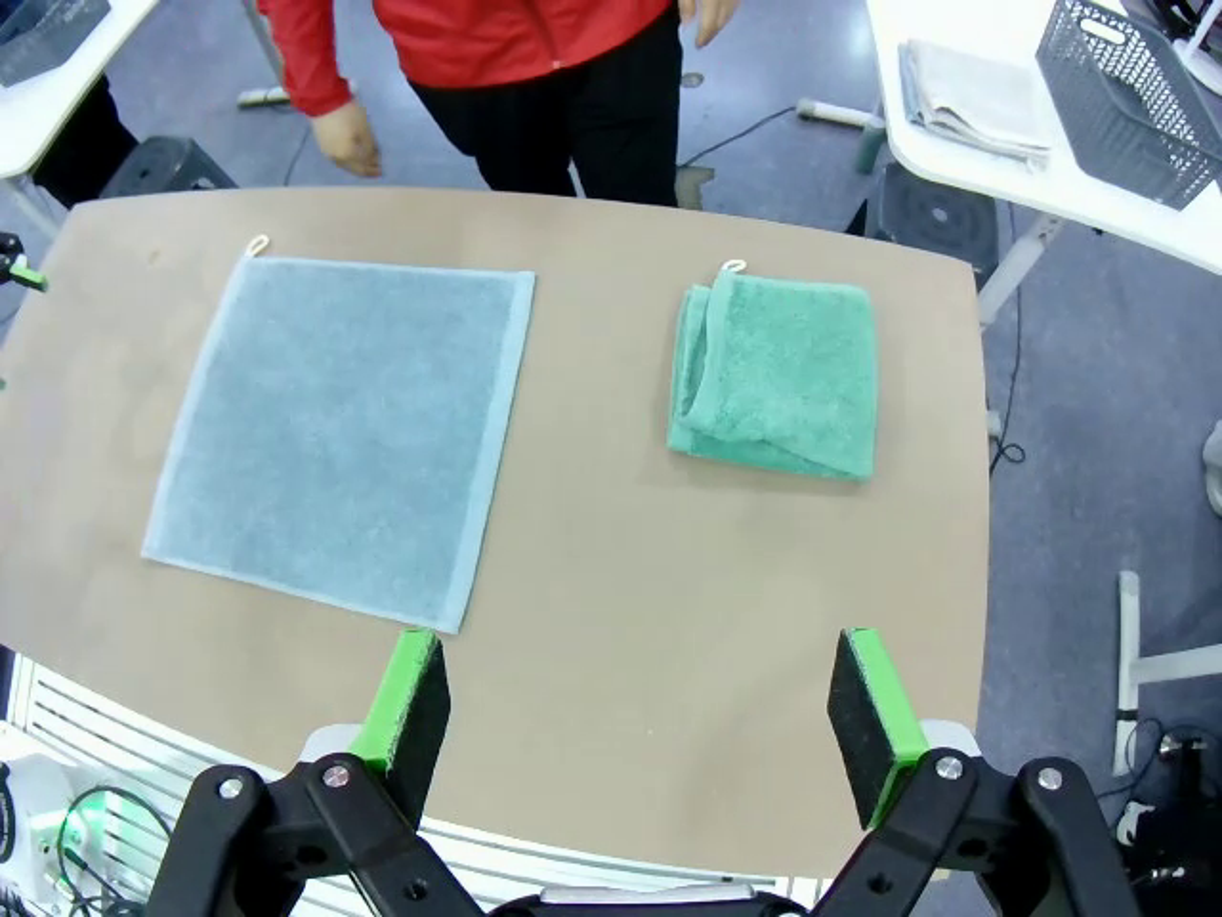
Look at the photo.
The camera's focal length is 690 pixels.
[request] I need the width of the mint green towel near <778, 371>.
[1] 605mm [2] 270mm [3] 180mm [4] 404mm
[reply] 3
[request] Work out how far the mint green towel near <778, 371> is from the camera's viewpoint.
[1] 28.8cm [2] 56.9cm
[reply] 2
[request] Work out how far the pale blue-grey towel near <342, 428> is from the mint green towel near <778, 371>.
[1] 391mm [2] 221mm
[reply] 1
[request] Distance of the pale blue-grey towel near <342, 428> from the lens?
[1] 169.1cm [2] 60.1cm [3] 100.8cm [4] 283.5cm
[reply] 2
